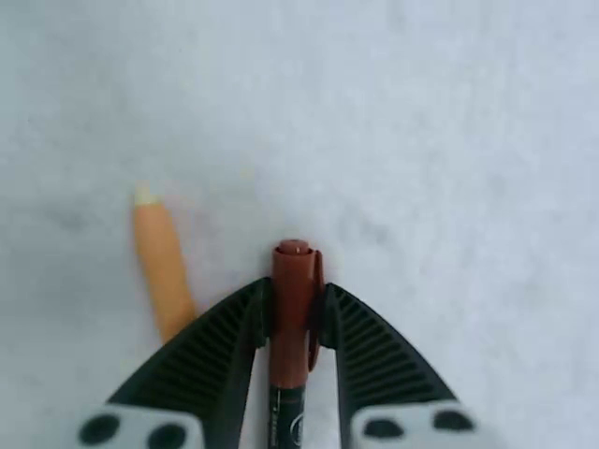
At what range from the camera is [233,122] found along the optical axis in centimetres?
13.0

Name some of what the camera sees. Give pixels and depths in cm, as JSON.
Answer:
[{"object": "brown-capped pen", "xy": [292, 310], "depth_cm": 12.6}, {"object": "orange pencil", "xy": [161, 267], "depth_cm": 13.4}]

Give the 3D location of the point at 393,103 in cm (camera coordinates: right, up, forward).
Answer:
(2.6, 3.7, 12.9)

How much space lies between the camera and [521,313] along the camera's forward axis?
0.14 m

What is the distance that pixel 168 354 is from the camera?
9.7cm

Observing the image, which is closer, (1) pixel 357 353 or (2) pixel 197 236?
(1) pixel 357 353

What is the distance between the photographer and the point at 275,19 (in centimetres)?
12.4

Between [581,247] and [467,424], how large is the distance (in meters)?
0.09

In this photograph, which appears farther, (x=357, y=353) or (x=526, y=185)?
(x=526, y=185)

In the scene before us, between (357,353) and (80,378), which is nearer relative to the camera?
(357,353)

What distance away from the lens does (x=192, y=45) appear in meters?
0.12

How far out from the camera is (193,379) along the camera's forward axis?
0.297ft

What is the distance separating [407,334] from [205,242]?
0.251ft

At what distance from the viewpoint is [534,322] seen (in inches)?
5.75

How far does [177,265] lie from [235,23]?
7.6 cm

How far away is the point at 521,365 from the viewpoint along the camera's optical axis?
0.490 ft

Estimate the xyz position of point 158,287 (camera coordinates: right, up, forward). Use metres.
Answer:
(-0.048, -0.020, 0.136)
